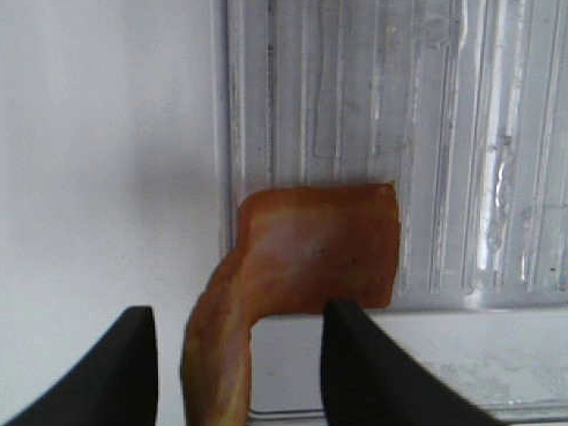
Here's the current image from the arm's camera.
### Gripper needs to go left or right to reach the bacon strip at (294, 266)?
Right

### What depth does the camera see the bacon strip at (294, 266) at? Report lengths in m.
0.184 m

